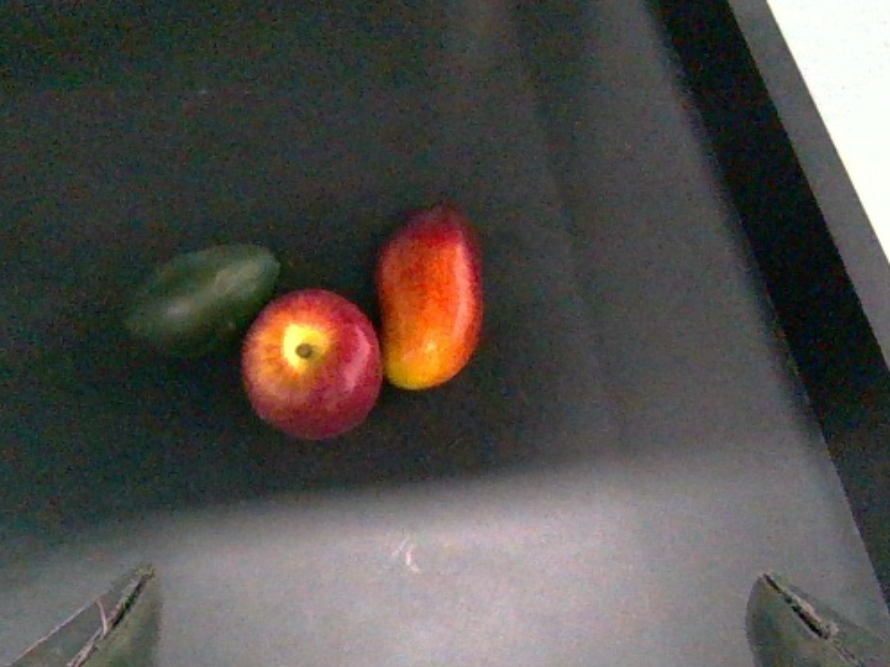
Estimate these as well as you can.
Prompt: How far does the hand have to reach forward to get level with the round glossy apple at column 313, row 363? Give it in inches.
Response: 10.1

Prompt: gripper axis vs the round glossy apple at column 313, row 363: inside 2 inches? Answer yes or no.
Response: no

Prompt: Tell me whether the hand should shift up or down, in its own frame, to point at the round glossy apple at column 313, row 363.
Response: down

